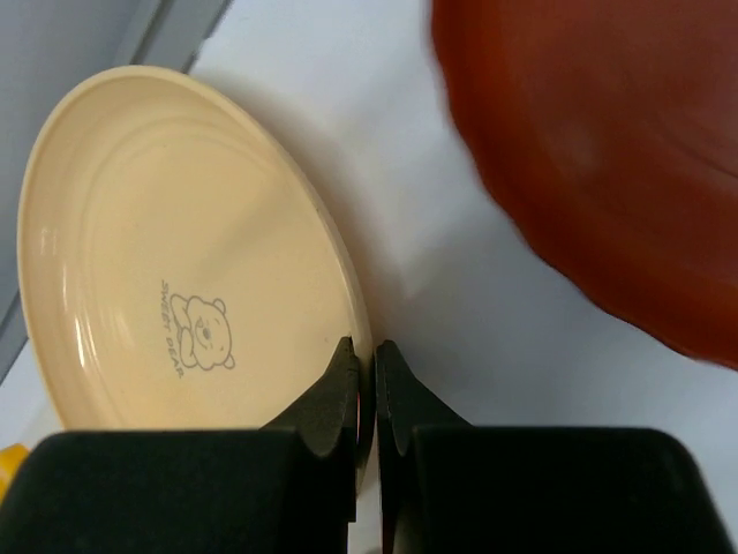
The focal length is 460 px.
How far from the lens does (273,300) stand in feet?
0.526

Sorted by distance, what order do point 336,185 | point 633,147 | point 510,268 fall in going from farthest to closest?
point 336,185, point 510,268, point 633,147

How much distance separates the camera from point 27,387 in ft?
1.077

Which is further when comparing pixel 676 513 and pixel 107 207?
pixel 107 207

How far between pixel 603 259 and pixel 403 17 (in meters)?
0.082

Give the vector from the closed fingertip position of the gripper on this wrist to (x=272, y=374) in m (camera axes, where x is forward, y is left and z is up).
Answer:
(0.019, 0.036, -0.013)

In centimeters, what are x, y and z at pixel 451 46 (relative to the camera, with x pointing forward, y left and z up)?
(11.2, -1.8, 5.9)

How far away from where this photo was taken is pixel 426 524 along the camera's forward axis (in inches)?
1.32

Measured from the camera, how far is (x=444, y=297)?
134 millimetres

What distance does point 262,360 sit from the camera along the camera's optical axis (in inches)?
6.70

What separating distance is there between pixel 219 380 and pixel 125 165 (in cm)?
9.8

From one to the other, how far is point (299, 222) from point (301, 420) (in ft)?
0.260

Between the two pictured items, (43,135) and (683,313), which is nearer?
(683,313)

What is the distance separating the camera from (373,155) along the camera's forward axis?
136 millimetres

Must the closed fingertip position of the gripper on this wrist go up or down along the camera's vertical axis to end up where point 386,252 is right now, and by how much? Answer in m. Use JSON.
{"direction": "up", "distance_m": 0.031}

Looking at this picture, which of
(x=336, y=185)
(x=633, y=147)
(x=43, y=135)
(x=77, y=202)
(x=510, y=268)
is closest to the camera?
(x=633, y=147)

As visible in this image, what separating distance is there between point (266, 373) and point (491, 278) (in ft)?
0.303

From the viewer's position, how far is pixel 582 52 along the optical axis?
0.098m

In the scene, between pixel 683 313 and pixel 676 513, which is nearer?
pixel 676 513

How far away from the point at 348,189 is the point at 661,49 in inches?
3.41

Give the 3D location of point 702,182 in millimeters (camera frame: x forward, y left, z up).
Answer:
(94, -68, 21)

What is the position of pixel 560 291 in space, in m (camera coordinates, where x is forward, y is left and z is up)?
(0.117, -0.047, -0.002)

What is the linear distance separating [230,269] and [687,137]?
0.144 meters

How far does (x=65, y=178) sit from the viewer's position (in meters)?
0.200

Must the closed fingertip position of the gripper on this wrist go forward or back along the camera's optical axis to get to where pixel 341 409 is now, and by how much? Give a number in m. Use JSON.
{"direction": "back", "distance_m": 0.061}

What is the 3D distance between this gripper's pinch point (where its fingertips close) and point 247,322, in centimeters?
5.1

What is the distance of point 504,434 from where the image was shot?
1.35 inches
